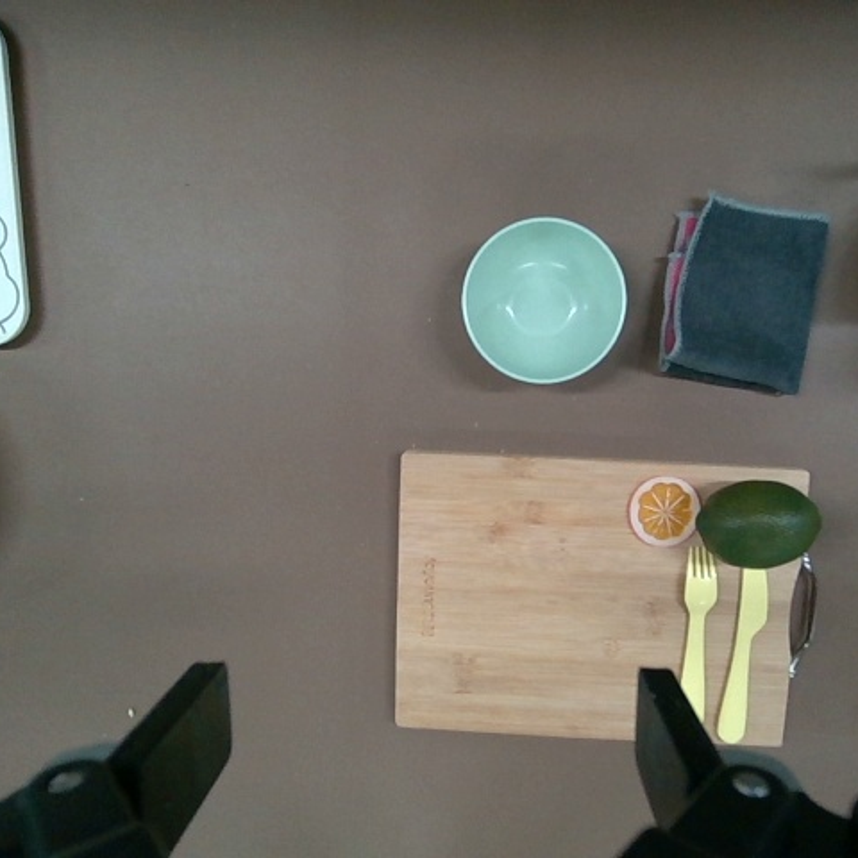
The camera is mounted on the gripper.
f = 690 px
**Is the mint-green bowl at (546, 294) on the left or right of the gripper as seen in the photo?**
right

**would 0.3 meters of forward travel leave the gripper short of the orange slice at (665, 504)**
yes

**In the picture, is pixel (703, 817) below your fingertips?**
yes

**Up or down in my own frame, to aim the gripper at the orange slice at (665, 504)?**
down

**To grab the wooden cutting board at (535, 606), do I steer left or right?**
right

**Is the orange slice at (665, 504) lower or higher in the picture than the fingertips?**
higher

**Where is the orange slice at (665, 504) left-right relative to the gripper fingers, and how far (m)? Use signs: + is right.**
0.159

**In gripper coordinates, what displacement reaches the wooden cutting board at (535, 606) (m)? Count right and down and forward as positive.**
[0.056, 0.132, 0.398]

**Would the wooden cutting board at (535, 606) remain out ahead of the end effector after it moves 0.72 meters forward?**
no

